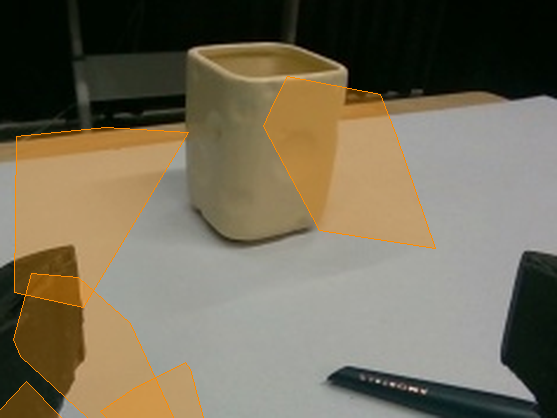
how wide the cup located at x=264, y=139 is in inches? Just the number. 3.9
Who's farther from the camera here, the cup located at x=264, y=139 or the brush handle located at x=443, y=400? cup
